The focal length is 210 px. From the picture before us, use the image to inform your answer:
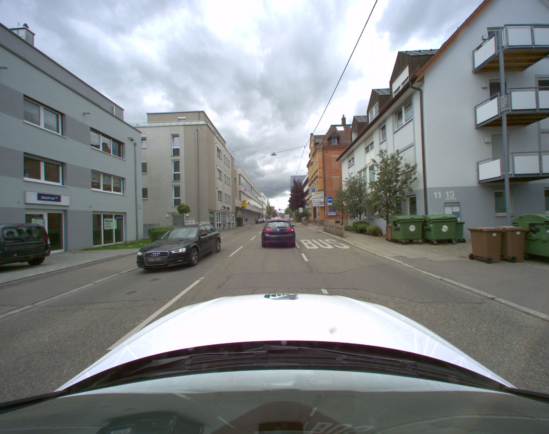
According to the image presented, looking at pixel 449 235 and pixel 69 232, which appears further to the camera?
pixel 69 232

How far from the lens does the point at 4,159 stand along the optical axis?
9.01 m

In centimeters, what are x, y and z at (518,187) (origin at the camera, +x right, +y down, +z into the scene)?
(1242, -143, 1064)

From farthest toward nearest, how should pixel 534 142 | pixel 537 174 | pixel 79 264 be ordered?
1. pixel 534 142
2. pixel 537 174
3. pixel 79 264

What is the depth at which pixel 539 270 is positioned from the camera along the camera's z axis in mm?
5211

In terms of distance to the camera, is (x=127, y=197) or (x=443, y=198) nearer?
(x=443, y=198)

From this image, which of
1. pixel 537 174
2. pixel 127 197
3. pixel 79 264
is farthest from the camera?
pixel 127 197

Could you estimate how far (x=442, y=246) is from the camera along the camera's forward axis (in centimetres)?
913

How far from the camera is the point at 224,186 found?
2866 cm

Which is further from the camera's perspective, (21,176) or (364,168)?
(364,168)

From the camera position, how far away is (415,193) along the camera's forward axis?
11.8 meters

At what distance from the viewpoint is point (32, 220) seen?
10147 millimetres

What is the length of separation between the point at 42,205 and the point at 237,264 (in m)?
11.3

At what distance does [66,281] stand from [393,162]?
15.2 meters

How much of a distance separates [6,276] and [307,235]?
15.5 m

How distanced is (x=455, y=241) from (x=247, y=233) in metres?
16.8

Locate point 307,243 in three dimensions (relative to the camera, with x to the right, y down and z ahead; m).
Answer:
(1.72, 1.59, 12.04)

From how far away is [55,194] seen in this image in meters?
11.0

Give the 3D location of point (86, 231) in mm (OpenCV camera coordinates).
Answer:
(-11884, 934, 12708)

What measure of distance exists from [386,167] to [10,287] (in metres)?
16.0

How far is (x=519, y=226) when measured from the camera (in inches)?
248

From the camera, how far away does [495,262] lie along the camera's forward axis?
6.13 meters

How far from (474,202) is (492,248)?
6.04 m
